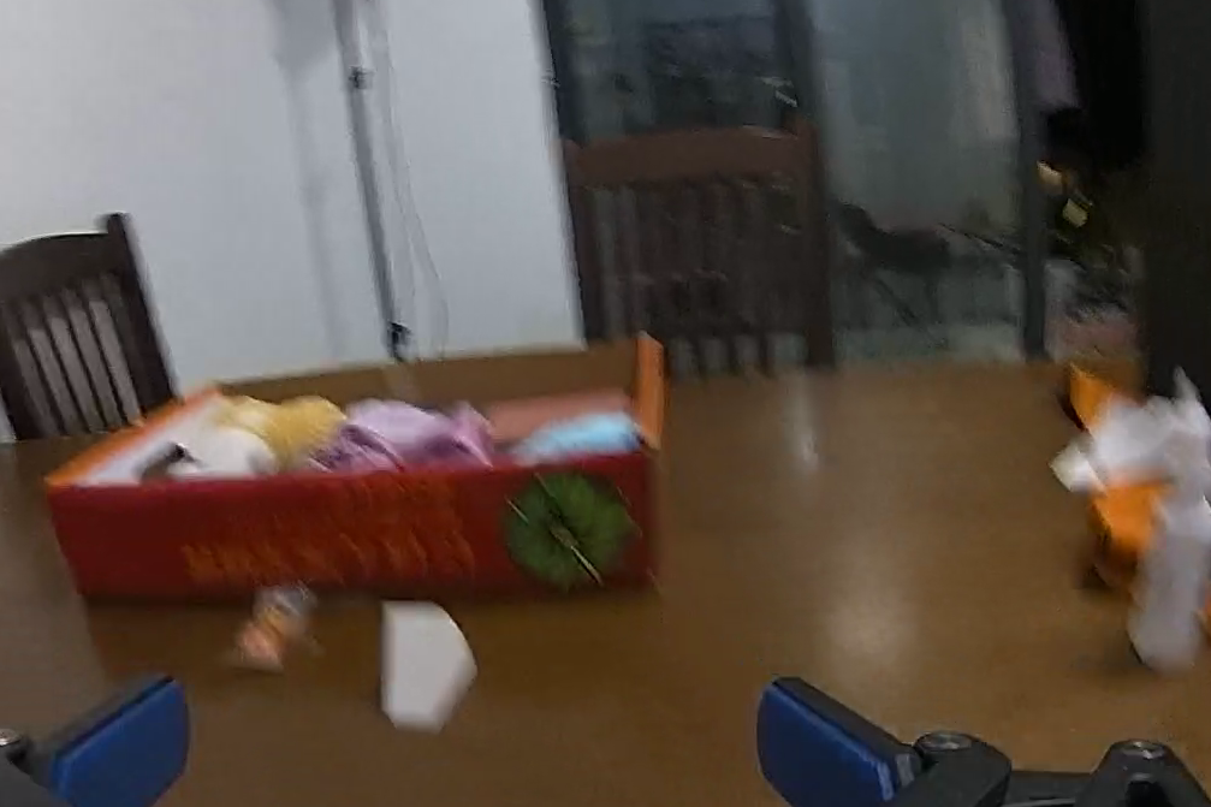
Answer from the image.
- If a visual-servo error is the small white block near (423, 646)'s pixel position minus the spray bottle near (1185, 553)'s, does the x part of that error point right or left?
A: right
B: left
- B
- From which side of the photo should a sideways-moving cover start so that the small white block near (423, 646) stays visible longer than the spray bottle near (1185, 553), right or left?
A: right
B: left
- A
